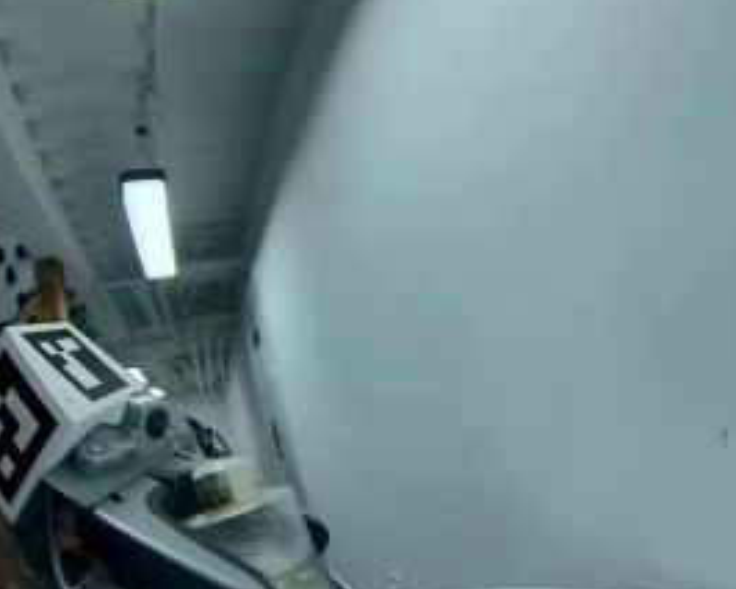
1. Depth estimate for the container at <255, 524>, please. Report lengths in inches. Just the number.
7.2
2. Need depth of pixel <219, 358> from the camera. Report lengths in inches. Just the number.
175.3
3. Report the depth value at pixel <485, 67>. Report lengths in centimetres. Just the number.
69.1
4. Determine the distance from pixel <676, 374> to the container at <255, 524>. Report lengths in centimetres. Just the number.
46.2
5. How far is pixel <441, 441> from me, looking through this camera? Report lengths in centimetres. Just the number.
89.0
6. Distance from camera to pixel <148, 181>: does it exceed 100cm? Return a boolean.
True
